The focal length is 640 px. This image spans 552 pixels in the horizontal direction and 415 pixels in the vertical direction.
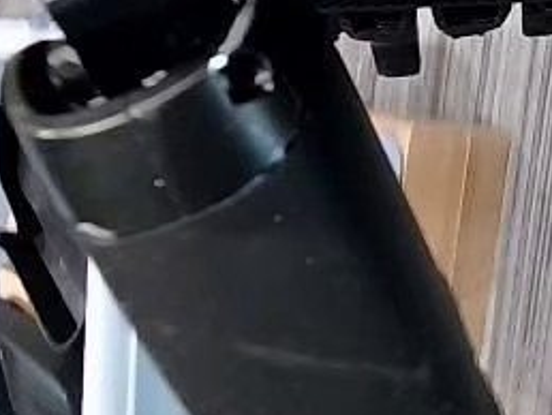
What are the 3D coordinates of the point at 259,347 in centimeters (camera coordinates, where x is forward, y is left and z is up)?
(7.1, 0.2, -1.5)

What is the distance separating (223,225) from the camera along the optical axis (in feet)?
0.214

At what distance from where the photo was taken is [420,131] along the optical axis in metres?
0.627

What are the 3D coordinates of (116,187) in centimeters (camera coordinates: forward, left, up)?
(6.4, 1.5, 0.2)

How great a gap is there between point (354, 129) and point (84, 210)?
0.092ft

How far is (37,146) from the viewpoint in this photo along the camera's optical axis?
0.212 ft

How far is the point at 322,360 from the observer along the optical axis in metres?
0.072

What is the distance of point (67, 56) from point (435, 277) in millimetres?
48

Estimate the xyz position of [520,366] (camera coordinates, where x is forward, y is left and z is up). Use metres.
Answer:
(0.714, -0.279, -0.184)

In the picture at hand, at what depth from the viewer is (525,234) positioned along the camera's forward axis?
70.1cm

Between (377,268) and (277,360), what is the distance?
0.048 feet

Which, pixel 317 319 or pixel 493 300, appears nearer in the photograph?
pixel 317 319

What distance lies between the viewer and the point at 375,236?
0.070m

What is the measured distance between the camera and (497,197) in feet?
2.363

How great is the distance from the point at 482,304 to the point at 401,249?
2.355ft

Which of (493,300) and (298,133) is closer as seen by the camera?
(298,133)

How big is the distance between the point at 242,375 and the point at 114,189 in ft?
0.081

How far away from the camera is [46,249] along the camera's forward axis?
584 millimetres

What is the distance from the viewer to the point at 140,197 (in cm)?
6.4
